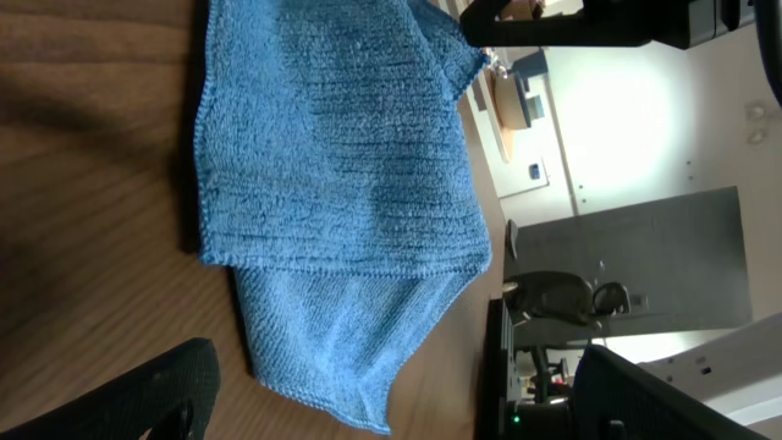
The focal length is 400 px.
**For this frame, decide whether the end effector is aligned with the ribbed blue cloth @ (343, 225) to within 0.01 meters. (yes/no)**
No

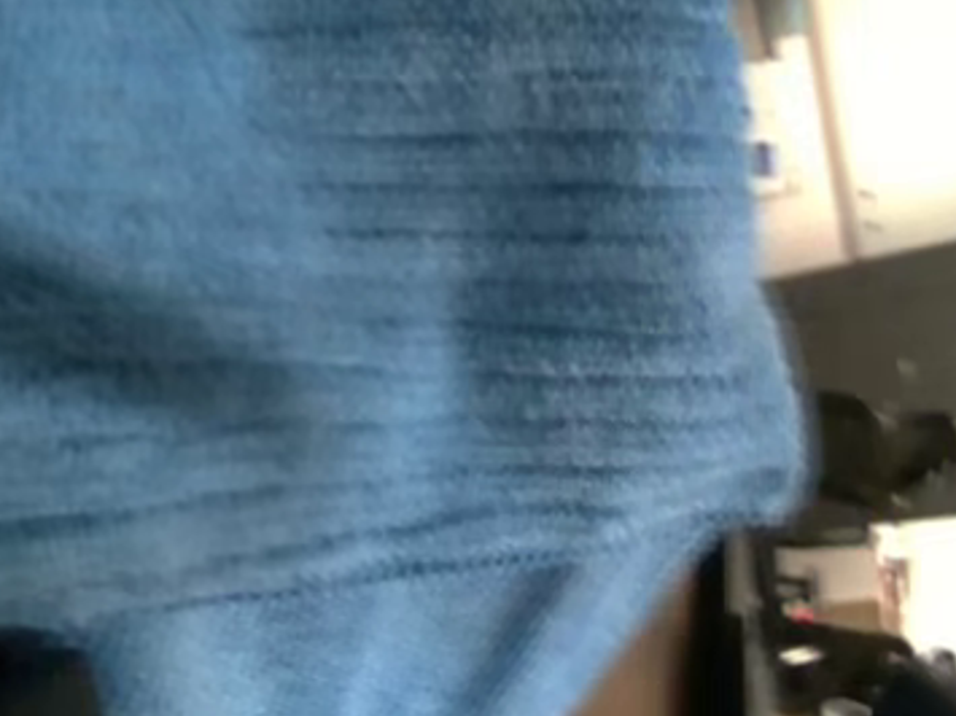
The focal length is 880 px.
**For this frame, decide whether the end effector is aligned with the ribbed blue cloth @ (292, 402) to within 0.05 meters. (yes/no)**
Yes

